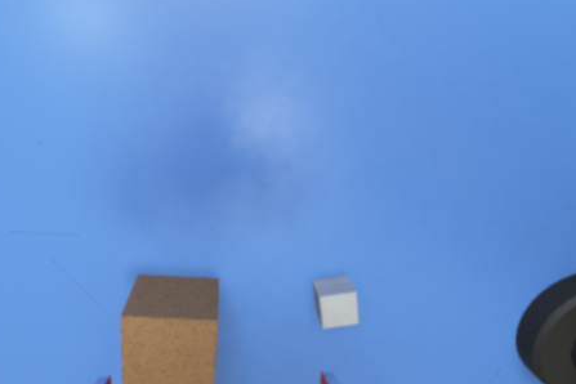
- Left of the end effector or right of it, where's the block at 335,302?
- Right
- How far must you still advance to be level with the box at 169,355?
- 78 millimetres
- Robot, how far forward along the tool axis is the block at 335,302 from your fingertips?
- 99 millimetres
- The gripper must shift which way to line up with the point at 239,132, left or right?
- Right
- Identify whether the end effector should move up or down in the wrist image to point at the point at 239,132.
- Up
